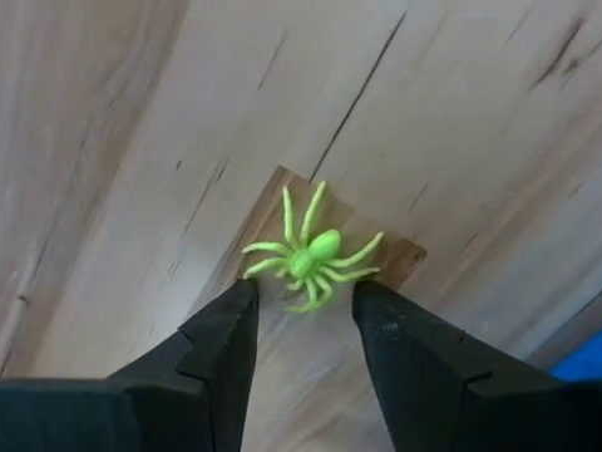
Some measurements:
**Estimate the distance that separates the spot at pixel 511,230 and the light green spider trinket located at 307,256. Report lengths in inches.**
1.7

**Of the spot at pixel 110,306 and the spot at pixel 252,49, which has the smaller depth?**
spot at pixel 252,49

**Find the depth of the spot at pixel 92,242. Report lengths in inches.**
3.6

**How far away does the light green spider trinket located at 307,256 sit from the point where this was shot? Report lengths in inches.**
3.5

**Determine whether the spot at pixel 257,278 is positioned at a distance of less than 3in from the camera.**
no

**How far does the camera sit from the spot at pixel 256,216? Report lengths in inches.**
3.4

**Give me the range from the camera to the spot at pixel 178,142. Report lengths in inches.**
3.2

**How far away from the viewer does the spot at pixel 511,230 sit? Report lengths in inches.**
3.5

